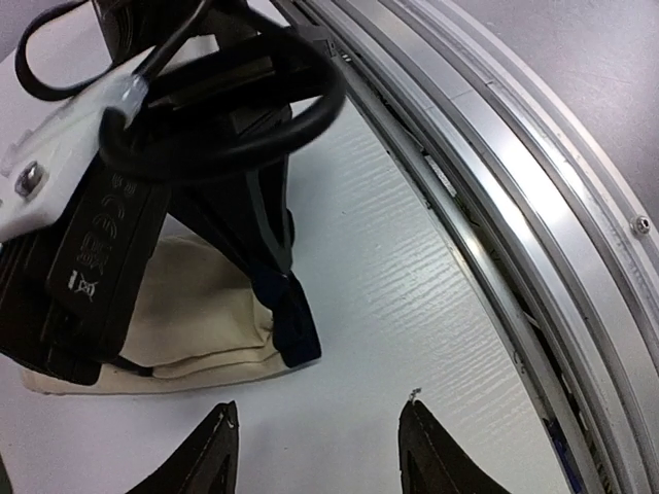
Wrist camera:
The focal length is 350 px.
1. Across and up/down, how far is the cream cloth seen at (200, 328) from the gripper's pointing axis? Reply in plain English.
It's 2.3 inches left and 0.9 inches down.
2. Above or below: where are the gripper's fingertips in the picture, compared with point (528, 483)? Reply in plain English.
In the picture, the gripper's fingertips are above point (528, 483).
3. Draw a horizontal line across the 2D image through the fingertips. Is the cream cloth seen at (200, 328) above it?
Yes.
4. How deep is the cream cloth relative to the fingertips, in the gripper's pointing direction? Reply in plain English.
2.7 inches more.
